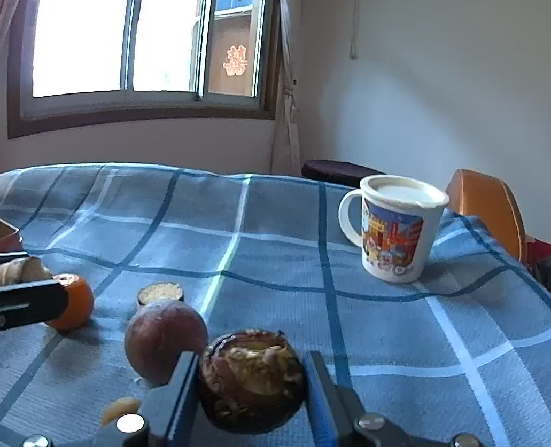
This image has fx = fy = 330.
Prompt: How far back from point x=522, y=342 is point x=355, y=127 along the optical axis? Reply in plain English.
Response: The additional distance from the camera to point x=355, y=127, beyond point x=522, y=342, is 2301 mm.

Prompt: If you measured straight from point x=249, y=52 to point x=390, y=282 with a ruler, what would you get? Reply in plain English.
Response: The estimated distance from point x=390, y=282 to point x=249, y=52 is 2356 mm.

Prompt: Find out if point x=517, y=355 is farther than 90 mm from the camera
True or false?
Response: true

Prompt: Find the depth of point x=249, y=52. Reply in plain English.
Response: From the viewpoint of this photo, point x=249, y=52 is 2233 mm away.

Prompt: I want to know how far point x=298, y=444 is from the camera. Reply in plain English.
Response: Point x=298, y=444 lies at roughly 145 mm from the camera.

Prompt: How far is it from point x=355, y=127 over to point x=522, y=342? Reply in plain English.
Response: Measured in 3D, the distance from point x=355, y=127 to point x=522, y=342 is 2496 mm.

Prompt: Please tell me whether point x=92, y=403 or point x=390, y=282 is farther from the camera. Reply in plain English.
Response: Comparing point x=390, y=282 and point x=92, y=403, the more distant object is point x=390, y=282.

